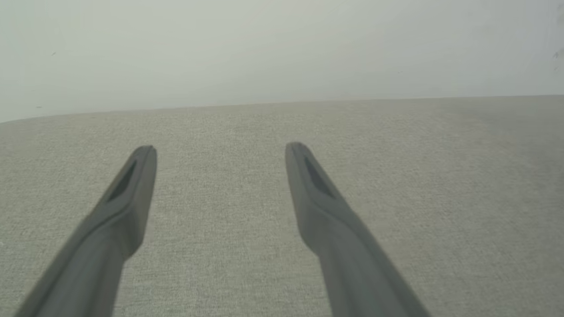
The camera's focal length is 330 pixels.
> Can you see whether the spot at pixel (281,223) or the spot at pixel (476,120) is farther from the camera? Answer in a sentence.
Comparing the spot at pixel (476,120) and the spot at pixel (281,223), the more distant object is the spot at pixel (476,120).
> Need the camera-distance difference: the spot at pixel (189,48) minus the spot at pixel (201,304). Answer in a sentence.
The difference in camera distance, the spot at pixel (189,48) minus the spot at pixel (201,304), is 374 millimetres.
> please estimate depth for the spot at pixel (366,11)
Answer in a sentence.
The spot at pixel (366,11) appears at a camera distance of 624 millimetres.
> Find the distance between the spot at pixel (487,232) and the camera. Answer in a sentence.
The spot at pixel (487,232) sits 297 millimetres from the camera.
> Tell me how far into the scene the spot at pixel (315,215) sits, measured from the camera. Answer in a sentence.
Looking through the camera, the spot at pixel (315,215) is about 83 millimetres away.
